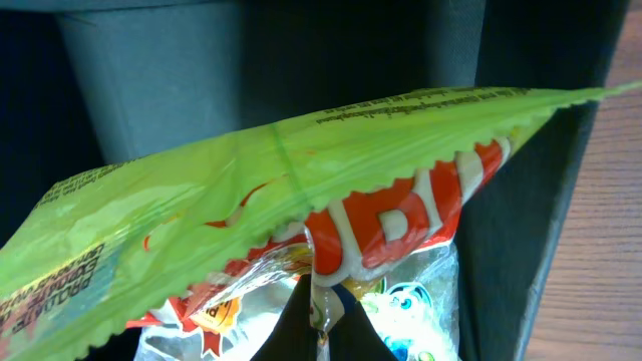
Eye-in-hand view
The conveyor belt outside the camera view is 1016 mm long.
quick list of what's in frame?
plastic package, dark container, gripper tips, wood-look surface

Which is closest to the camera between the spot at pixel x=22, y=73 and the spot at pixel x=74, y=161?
The spot at pixel x=22, y=73 is in front.

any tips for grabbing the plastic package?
Pinch it gently, since the thin film can crumple or slip.

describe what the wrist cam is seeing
A shiny plastic package with green, red and white printing sits in a dark container, with dark gripper tips at the bottom of the view and a wood-look surface off to the right.

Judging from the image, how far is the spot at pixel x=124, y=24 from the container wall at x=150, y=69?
Straight line: 2.1cm.

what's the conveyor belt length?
1016 mm

